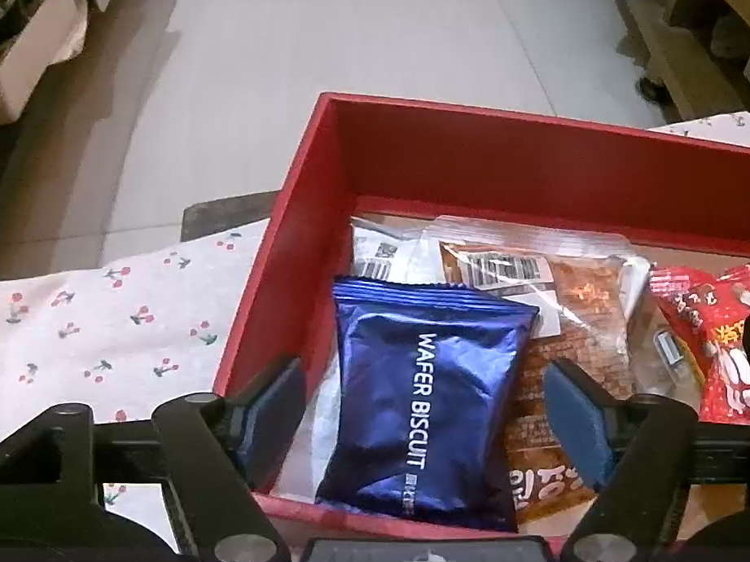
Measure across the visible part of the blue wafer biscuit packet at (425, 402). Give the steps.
Physical size: about 6.0 cm
Edge pixels: (341, 394), (505, 410)
Size in the image = sqrt((505 - 341)^2 + (410 - 394)^2) = 165 px
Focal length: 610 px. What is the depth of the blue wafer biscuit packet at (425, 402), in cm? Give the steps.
Depth = focal length * physical size / size in the image = 610 * 6.0 / 165 = 22.2 cm
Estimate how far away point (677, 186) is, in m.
0.291
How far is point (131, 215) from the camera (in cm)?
69.7
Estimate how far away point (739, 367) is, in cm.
20.5
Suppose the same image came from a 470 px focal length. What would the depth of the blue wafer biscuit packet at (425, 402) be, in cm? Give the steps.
Depth = focal length * physical size / size in the image = 470 * 6.0 / 165 = 17.1 cm
